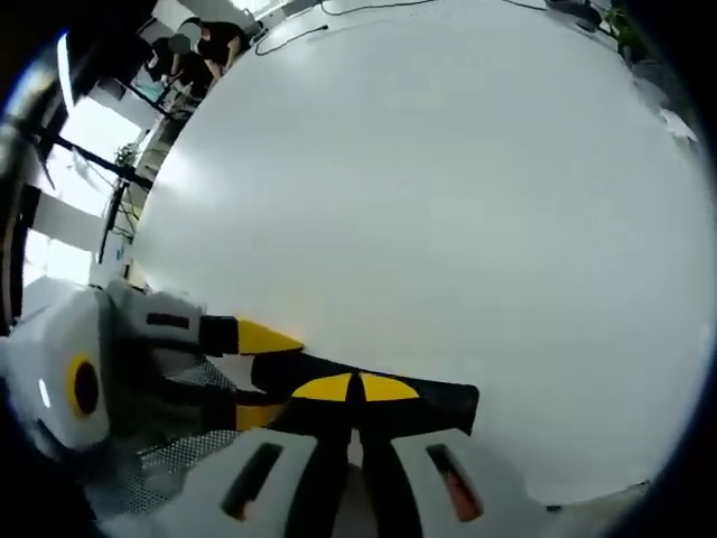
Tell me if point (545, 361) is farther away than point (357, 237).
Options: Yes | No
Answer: No
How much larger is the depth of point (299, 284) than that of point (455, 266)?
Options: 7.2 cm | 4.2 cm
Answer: 4.2 cm
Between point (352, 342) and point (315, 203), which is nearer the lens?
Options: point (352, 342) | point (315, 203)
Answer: point (352, 342)
